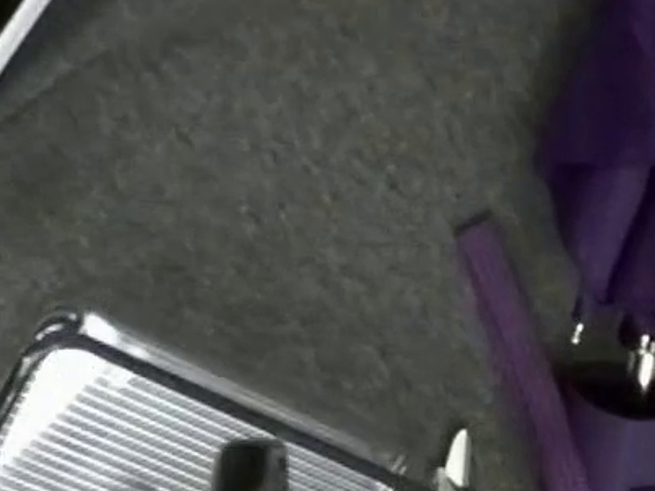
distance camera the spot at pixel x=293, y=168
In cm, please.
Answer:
about 30.2 cm
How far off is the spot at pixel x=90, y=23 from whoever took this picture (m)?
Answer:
about 0.280 m
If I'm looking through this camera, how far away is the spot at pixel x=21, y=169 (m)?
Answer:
about 0.289 m
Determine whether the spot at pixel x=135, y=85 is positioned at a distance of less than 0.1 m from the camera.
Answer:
no
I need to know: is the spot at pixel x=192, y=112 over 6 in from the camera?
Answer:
yes
